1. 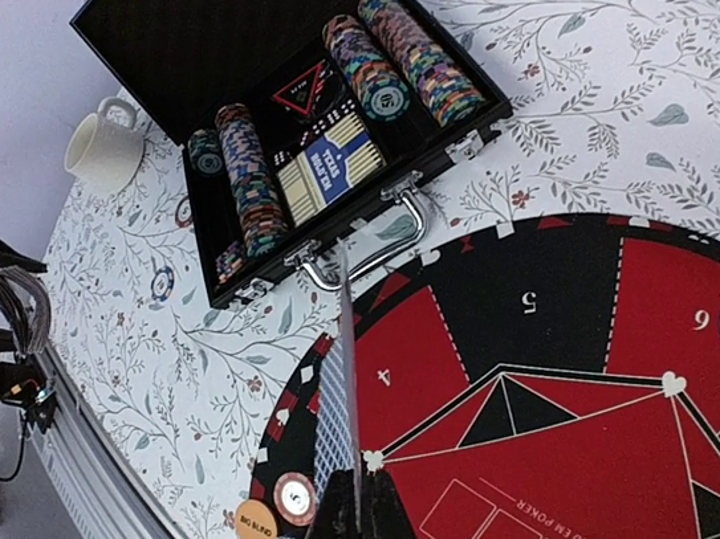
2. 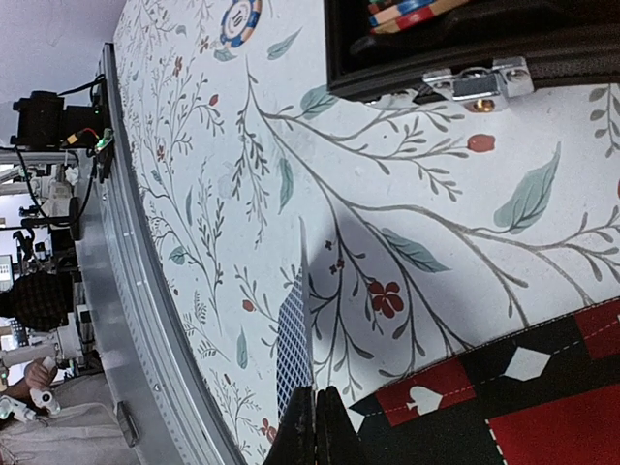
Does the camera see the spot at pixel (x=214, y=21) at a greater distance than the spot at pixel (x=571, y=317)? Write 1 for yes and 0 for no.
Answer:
1
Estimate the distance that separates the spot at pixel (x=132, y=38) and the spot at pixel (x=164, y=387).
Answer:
About 443 mm.
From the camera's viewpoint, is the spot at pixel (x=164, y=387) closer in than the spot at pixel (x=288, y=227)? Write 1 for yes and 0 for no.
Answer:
0
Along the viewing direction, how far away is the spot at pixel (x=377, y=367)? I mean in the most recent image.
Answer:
About 127 mm.
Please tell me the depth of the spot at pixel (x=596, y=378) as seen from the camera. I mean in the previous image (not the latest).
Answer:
About 248 mm.
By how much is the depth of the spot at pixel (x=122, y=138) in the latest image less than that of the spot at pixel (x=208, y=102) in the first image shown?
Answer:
96 mm.
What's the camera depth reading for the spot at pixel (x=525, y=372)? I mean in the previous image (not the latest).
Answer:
About 272 mm.
